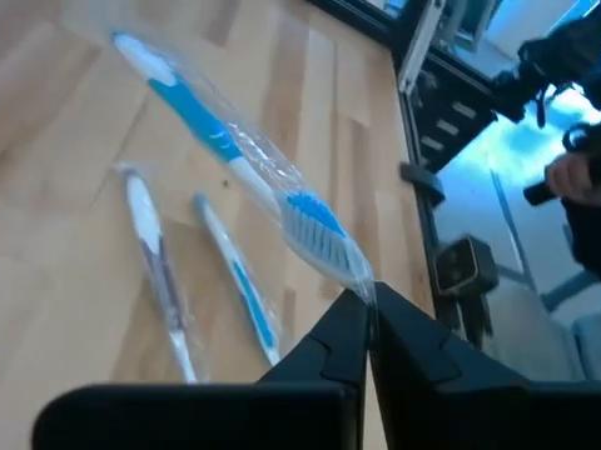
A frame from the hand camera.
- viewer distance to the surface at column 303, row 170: 37.0 centimetres
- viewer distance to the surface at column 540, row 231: 230.5 centimetres
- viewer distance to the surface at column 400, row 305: 8.8 centimetres
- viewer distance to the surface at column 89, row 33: 34.7 centimetres
